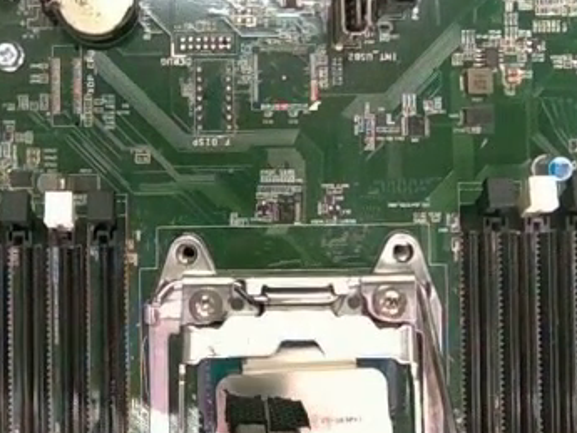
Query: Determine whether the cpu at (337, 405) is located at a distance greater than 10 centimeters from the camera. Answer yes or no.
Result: Yes.
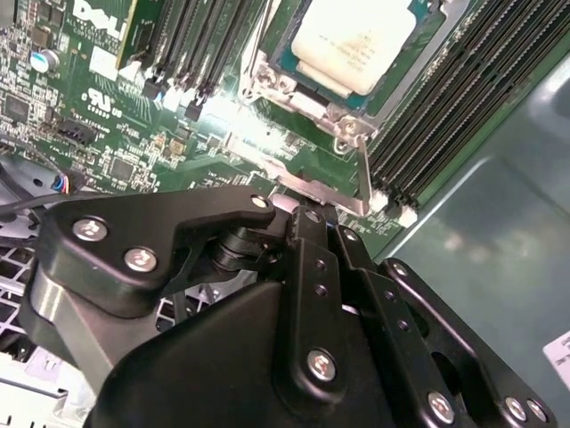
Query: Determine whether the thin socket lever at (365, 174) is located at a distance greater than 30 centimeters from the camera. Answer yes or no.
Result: No.
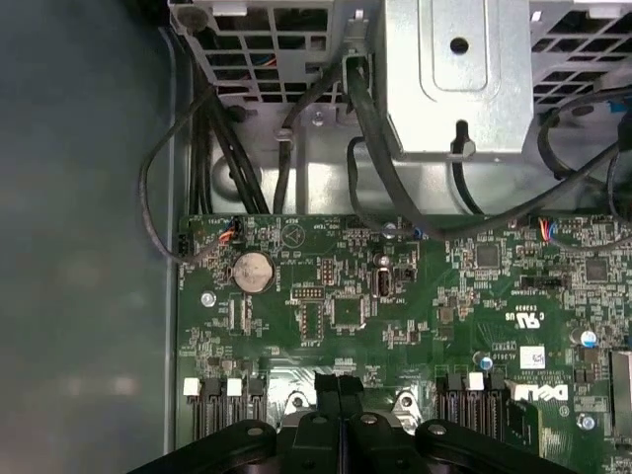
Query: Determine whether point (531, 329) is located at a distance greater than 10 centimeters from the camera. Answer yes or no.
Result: Yes.
